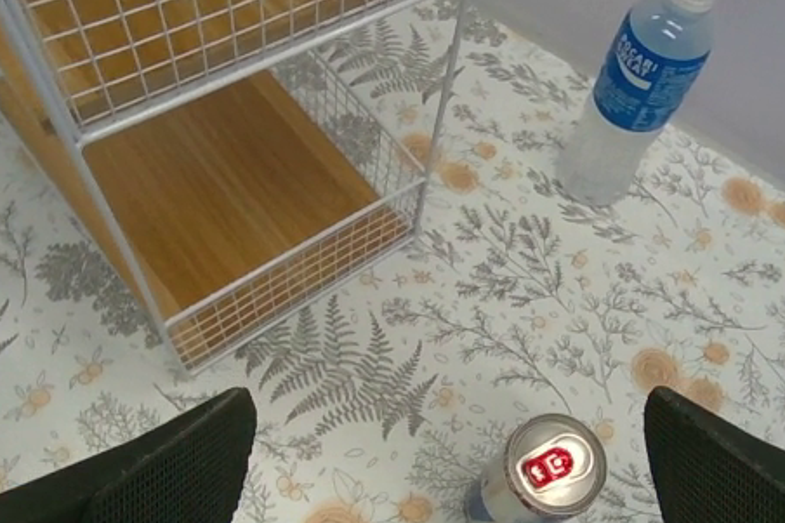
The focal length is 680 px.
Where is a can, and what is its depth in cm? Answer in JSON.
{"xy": [547, 475], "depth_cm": 33.5}
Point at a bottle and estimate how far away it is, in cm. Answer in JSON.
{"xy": [659, 49], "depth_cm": 43.5}
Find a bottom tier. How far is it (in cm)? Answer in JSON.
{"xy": [250, 197], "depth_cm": 51.4}
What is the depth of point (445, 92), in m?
0.39
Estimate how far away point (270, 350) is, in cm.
47.9
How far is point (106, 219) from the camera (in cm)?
28.7
